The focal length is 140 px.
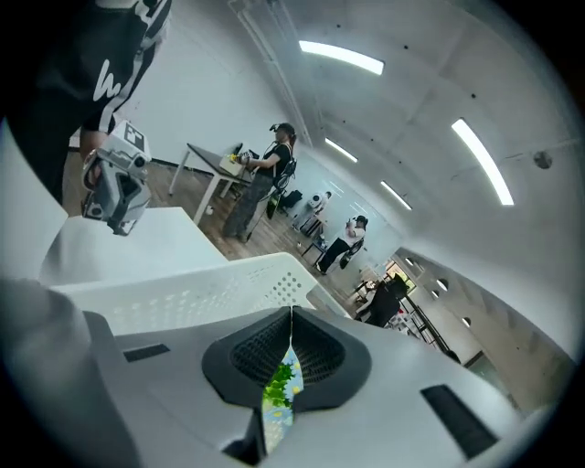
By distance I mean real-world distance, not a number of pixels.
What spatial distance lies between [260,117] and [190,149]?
102.54 inches

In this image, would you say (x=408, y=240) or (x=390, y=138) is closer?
(x=390, y=138)

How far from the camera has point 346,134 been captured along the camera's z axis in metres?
3.88

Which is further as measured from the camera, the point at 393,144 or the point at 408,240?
the point at 408,240

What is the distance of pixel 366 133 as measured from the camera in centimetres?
312.6

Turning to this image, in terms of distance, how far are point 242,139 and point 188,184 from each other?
6.224 feet

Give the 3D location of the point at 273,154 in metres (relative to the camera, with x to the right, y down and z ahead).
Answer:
(-0.201, -0.877, 1.329)

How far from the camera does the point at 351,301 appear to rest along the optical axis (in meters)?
2.99

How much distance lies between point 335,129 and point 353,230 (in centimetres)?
387.7

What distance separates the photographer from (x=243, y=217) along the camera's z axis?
168.4cm

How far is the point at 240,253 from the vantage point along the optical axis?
5.634 ft

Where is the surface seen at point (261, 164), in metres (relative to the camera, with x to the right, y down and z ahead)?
(-0.318, -0.739, 1.311)

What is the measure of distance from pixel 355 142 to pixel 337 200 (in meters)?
2.17

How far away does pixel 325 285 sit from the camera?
9.307ft

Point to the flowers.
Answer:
(281, 390)

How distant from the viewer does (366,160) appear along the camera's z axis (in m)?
4.36

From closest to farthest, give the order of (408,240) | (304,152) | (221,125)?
1. (221,125)
2. (408,240)
3. (304,152)

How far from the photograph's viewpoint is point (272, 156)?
4.350 feet
